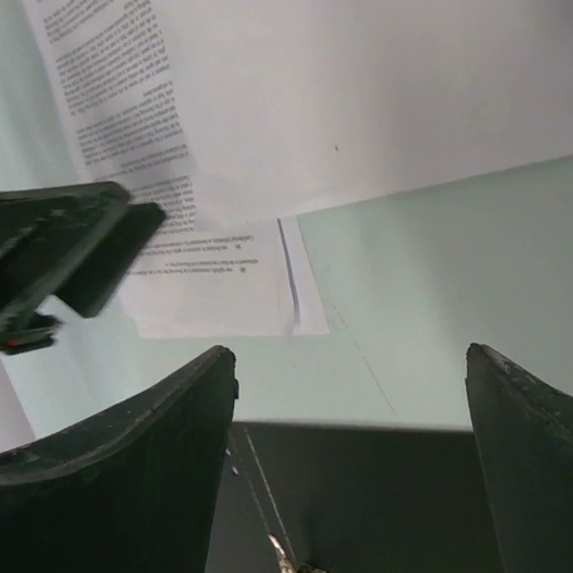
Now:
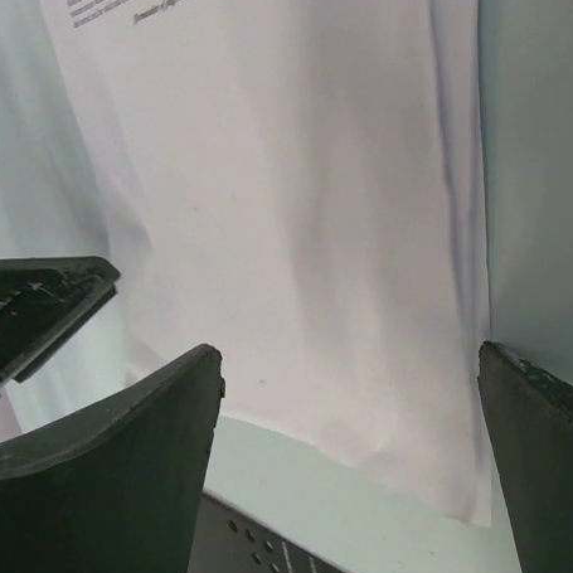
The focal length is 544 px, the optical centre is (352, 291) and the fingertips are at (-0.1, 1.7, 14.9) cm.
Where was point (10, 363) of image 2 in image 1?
[36, 282]
